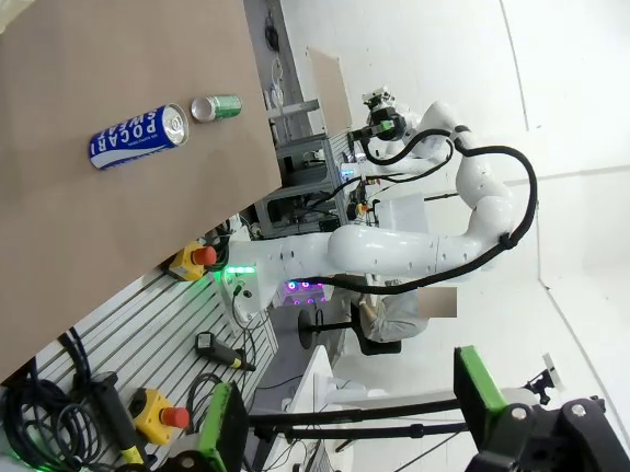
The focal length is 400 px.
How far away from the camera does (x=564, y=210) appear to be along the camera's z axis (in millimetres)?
3915

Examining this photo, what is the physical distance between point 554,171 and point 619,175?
2.748 feet

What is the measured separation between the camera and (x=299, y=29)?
4338 millimetres

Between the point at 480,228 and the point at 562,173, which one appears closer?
the point at 480,228

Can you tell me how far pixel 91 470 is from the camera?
442 millimetres

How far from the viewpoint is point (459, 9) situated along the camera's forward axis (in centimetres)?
363.7

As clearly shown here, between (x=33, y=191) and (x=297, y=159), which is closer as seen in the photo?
(x=33, y=191)

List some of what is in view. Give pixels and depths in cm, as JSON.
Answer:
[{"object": "table", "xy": [78, 193], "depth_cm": 42.8}, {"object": "blue can", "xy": [138, 138], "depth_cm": 42.4}]

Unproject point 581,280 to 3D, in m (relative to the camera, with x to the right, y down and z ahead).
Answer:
(3.007, 0.494, 3.760)

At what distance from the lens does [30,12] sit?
33.7 centimetres

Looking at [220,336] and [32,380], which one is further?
[220,336]

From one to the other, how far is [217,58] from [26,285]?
2.173 ft

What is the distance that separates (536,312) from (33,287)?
414.5 cm

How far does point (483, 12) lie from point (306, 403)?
13.880 feet

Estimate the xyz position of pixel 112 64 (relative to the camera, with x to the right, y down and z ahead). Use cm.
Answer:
(-29.8, -25.4, 49.3)

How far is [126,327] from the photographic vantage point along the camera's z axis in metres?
0.651

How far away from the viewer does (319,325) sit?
11.780ft

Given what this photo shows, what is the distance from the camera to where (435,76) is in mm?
4003
